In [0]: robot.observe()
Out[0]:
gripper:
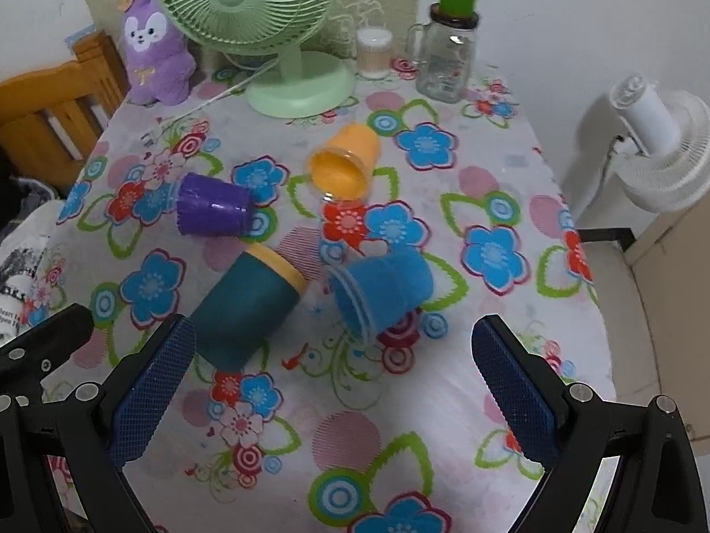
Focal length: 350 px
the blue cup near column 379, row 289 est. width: 6.1 cm
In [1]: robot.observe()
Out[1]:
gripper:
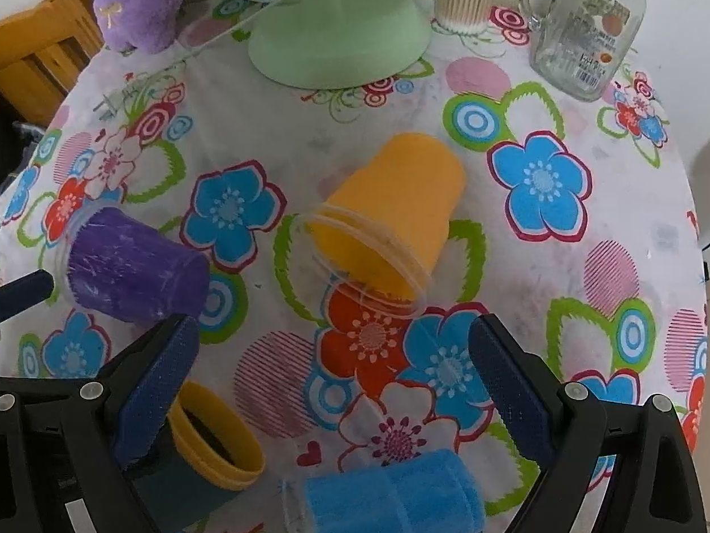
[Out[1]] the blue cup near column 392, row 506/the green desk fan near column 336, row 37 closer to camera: the blue cup
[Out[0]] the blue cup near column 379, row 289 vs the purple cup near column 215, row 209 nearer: the blue cup
